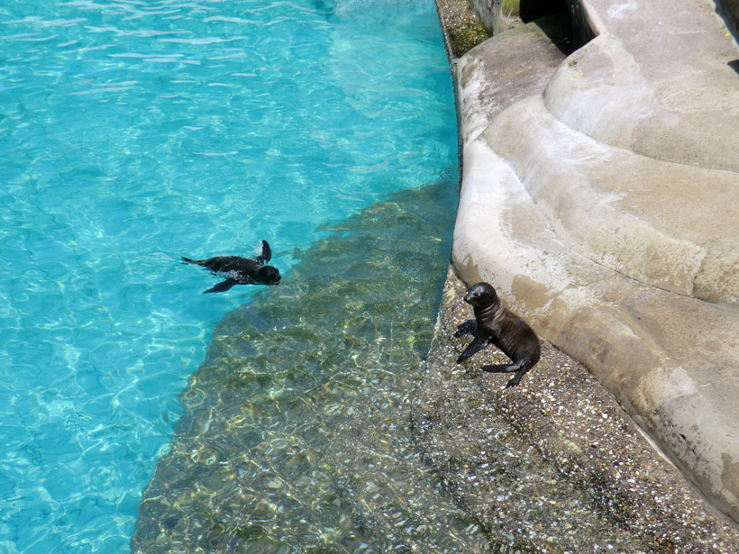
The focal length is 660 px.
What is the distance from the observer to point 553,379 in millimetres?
4767

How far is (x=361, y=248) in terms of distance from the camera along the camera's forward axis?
8.00 m

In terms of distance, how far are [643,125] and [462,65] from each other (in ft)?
13.8

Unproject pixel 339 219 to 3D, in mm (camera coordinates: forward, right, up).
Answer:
(8733, -401, 768)

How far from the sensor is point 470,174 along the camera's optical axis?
6.88 m

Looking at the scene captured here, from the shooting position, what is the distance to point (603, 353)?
4.66 meters

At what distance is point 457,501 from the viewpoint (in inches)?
172

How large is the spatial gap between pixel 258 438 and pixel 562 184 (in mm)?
3475

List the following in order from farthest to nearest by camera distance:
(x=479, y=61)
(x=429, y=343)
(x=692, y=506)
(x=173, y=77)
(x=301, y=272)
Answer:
1. (x=173, y=77)
2. (x=479, y=61)
3. (x=301, y=272)
4. (x=429, y=343)
5. (x=692, y=506)

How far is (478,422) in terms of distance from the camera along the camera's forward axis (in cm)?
464

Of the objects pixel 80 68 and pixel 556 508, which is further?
pixel 80 68

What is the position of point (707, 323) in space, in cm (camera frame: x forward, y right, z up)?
(457, 237, -33)

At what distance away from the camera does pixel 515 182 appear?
6535 millimetres

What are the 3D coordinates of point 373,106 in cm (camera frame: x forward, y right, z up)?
(1109, 7, 288)

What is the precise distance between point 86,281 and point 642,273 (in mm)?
5907

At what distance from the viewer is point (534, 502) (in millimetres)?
4103

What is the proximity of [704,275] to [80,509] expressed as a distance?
5184 mm

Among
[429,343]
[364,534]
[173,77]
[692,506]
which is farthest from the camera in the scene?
[173,77]

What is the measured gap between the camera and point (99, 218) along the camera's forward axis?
27.9ft

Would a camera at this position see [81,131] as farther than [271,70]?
No

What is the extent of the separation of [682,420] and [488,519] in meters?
1.35

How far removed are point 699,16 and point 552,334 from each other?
441 centimetres

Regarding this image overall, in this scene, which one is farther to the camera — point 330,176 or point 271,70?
point 271,70
